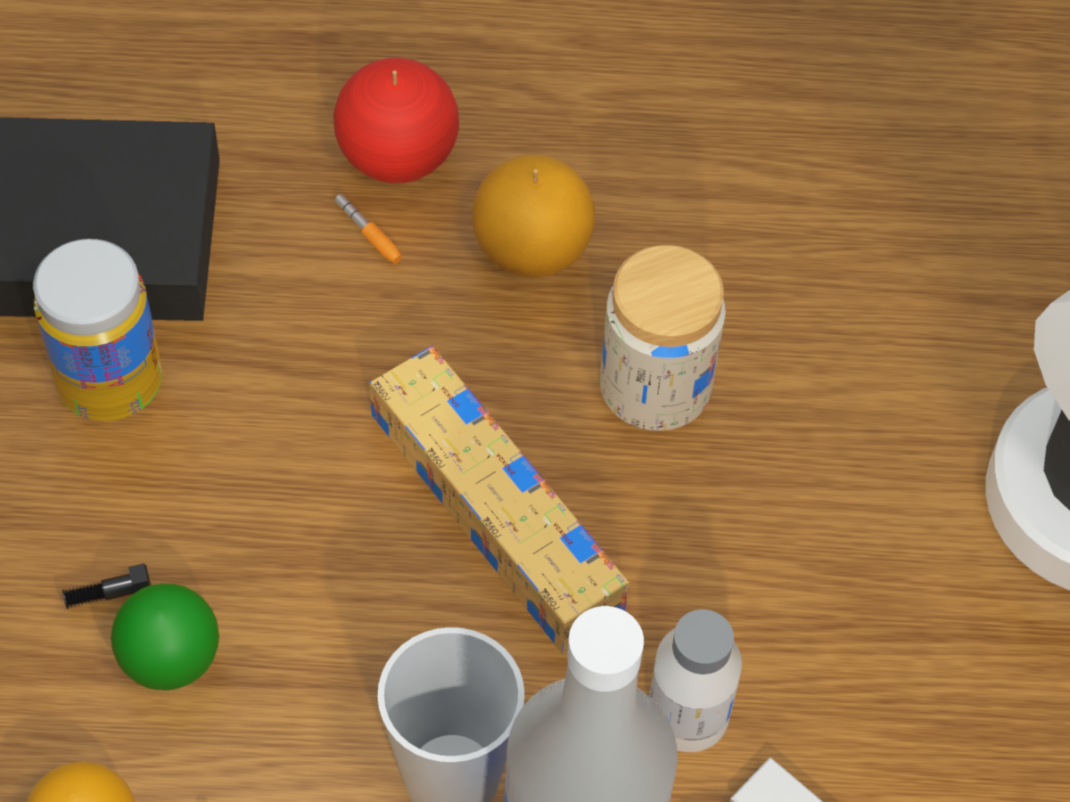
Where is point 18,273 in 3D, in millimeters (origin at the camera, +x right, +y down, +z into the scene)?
(-298, -74, 1329)

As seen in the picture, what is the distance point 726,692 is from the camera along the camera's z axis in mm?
1172

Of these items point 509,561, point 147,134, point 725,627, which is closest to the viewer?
point 725,627

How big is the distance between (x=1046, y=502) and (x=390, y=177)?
0.432m

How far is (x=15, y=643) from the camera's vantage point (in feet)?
4.095

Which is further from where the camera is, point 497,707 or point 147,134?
point 147,134

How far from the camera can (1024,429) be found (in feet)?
4.252

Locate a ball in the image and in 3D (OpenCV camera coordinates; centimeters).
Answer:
(165, 636), at (-19.2, 12.2, 119.4)

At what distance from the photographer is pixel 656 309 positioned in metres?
1.250

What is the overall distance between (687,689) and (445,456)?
0.662ft

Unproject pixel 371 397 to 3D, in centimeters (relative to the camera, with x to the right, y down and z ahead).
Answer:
(-9.3, -0.2, 131.1)

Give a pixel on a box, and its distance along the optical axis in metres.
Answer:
[495,495], 1.261 metres

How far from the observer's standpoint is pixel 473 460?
1.273 metres

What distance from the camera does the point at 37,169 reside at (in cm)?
136.8

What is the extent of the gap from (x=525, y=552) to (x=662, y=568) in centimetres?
8.7

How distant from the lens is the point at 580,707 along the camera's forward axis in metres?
0.953

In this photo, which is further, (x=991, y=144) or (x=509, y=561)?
(x=991, y=144)

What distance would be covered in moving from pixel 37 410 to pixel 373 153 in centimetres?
24.8

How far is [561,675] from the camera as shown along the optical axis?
1.247 meters
